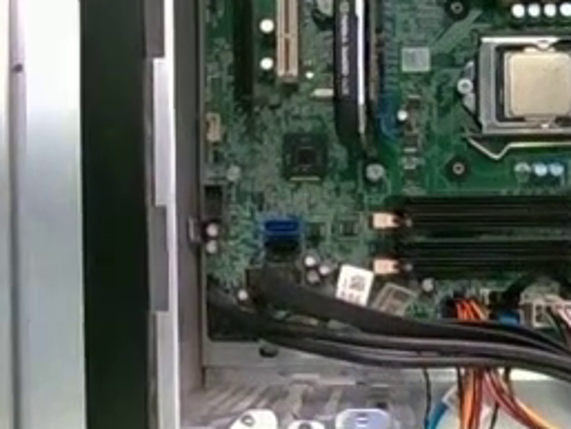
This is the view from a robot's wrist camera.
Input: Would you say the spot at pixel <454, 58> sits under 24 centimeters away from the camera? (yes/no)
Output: no
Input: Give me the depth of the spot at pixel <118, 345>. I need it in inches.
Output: It's 10.2 inches away.
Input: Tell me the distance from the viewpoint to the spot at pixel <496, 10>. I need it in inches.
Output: Close to 16.2 inches.
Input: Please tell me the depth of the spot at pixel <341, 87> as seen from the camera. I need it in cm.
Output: 34.7 centimeters from the camera.
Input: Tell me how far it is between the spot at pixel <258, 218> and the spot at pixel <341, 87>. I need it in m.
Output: 0.091 meters
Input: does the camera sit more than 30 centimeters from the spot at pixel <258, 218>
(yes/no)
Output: yes
